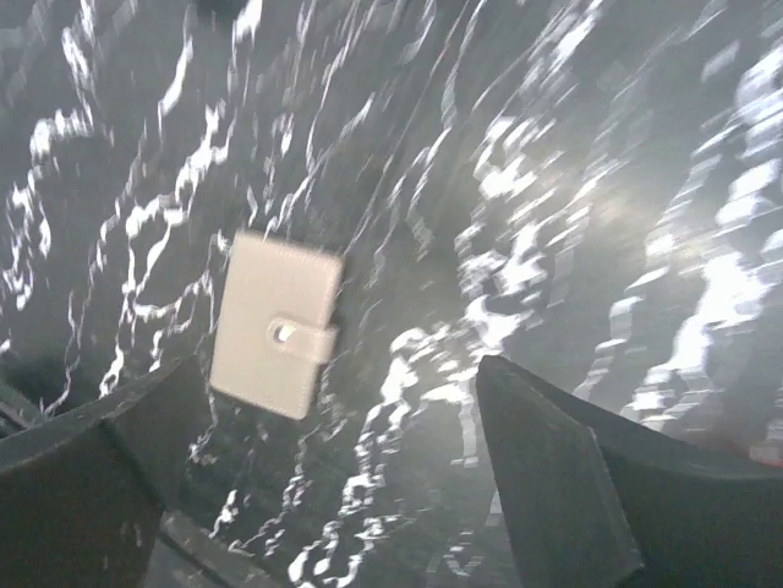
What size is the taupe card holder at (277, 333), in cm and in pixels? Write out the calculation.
True size ≈ 10.7 cm
Edges: (261, 407), (292, 246)
Size in the image = √((292 − 261)² + (407 − 246)²) = 164 px
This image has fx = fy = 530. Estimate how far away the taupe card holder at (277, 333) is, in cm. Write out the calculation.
Distance = focal length × true size / size in the image = 530 × 10.7 / 164 = 34.6 cm
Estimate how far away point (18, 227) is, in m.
0.432
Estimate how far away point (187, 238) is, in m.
0.380
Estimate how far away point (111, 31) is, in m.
0.384
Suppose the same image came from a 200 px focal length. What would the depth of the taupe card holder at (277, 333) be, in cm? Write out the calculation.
Distance = focal length × true size / size in the image = 200 × 10.7 / 164 = 13.0 cm
